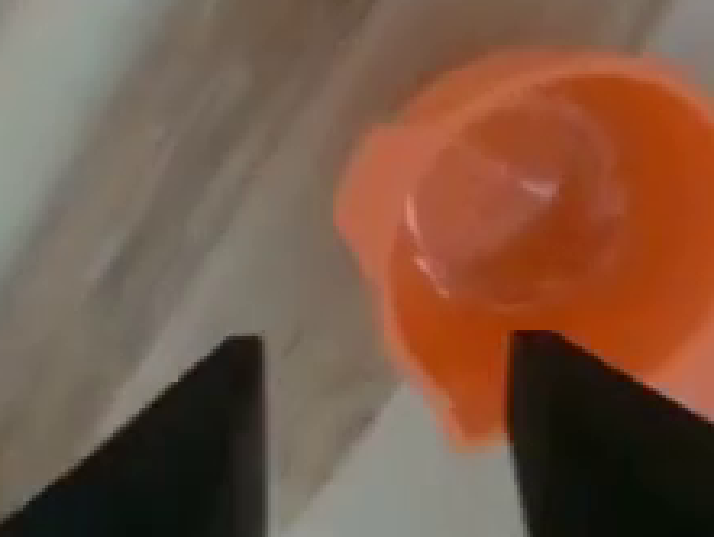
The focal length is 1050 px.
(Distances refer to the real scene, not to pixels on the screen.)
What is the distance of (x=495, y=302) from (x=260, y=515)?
9.1 centimetres

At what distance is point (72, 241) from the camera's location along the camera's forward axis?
0.176 meters

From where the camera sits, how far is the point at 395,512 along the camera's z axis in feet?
0.676

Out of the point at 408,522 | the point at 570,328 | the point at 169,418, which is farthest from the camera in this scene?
the point at 408,522

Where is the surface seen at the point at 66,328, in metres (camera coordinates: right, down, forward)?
(-0.051, 0.010, 0.182)

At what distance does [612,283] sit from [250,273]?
61 mm

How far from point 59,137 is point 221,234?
3.2 cm

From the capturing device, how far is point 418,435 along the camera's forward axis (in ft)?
0.659

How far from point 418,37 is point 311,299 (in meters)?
0.050

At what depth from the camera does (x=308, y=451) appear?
0.651 ft

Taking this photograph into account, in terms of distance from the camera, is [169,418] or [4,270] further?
[4,270]

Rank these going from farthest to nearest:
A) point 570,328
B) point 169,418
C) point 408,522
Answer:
point 408,522
point 570,328
point 169,418

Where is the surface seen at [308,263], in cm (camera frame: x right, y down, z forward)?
(-0.9, -0.1, 18.5)

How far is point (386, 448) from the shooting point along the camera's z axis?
20.1 cm

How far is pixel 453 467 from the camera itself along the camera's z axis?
0.204 m

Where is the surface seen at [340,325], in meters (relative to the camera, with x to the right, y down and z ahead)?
(-0.003, 0.010, 0.190)

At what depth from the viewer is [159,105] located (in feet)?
0.559

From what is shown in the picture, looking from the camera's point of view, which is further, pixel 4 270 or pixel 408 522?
pixel 408 522

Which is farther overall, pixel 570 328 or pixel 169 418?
pixel 570 328

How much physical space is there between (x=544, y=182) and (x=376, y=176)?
45 millimetres

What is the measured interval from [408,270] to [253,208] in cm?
2.9

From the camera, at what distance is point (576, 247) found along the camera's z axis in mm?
178

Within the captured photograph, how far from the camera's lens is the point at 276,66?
17.1 cm
